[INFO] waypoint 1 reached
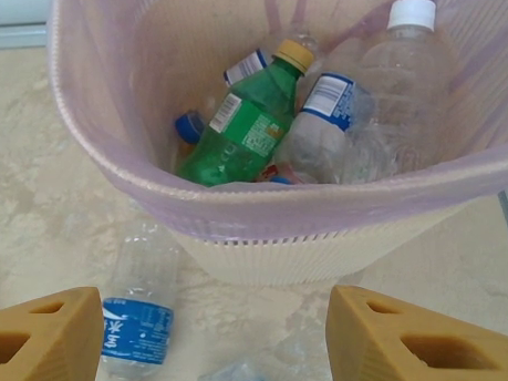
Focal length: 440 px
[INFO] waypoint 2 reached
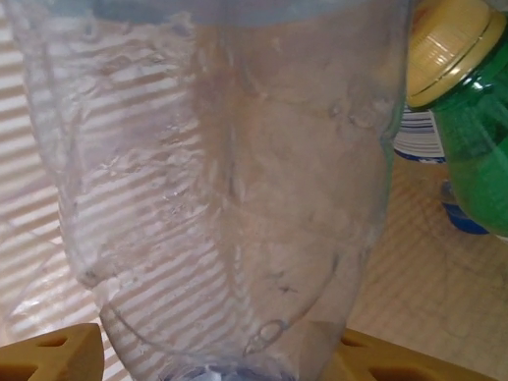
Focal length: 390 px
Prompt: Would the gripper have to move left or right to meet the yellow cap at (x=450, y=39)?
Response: right

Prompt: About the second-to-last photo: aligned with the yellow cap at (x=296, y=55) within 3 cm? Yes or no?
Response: no

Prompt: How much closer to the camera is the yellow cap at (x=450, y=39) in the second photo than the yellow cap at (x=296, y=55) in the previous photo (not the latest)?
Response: 24.5 cm

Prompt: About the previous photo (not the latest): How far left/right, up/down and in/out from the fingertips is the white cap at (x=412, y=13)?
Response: 13.6 cm to the right, then 2.0 cm up, then 24.7 cm forward

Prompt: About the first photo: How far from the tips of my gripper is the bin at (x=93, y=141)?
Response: ~9.7 cm

